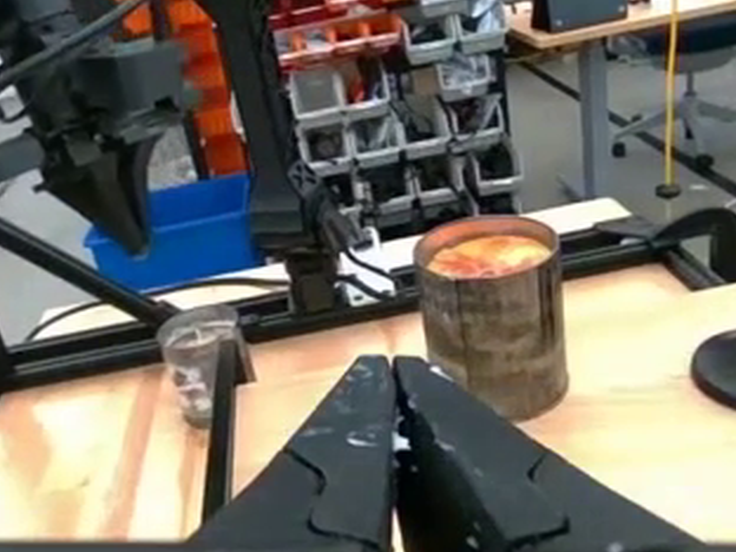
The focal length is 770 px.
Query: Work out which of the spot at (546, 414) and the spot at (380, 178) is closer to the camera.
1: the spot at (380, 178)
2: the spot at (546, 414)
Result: 2
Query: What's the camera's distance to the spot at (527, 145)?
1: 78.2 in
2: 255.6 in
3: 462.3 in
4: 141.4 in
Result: 4
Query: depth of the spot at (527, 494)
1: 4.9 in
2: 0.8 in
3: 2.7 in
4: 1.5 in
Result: 3
